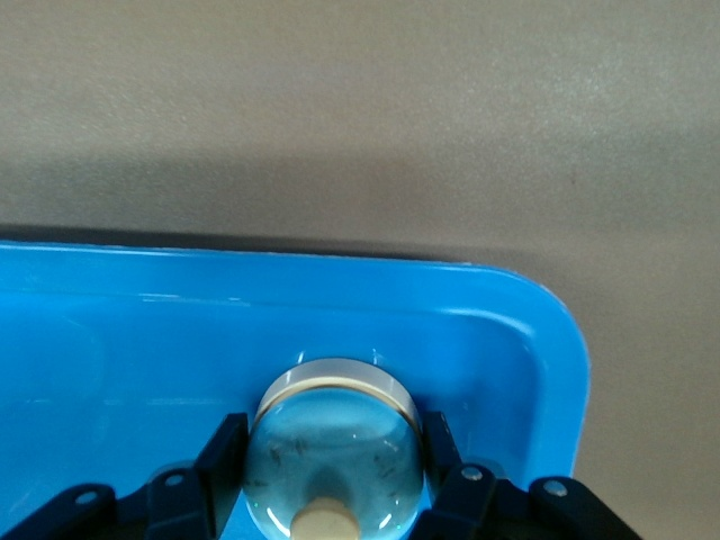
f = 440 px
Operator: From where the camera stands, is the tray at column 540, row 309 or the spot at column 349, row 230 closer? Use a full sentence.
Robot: Comparing the tray at column 540, row 309 with the spot at column 349, row 230, the nearer to the camera is the tray at column 540, row 309.
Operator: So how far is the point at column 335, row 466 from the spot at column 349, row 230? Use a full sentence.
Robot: The distance separating the point at column 335, row 466 and the spot at column 349, row 230 is roughly 2.8 inches.
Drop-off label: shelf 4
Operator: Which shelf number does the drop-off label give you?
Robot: The label gives shelf 4.
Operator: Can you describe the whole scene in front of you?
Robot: A glossy blue tray with a rounded corner sits on a plain grey-brown surface. Two black gripper fingers reach in from the bottom edge, on either side of a rounded, shiny, see-through-looking object with a pale rim and a cream-coloured knob. The tray's edge casts a soft shadow on the surface behind it.
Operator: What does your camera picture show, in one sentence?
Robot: It shows a shiny domed object with a pale rim between two black gripper fingers, above a bright blue tray on a grey-brown surface.
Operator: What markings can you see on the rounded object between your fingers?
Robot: Small dark smudges and bright glints.
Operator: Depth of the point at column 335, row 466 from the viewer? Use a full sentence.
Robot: Measured from the camera, the point at column 335, row 466 is 4.7 inches away.
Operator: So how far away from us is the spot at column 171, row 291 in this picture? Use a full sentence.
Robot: The spot at column 171, row 291 has a depth from the camera of 4.8 inches.
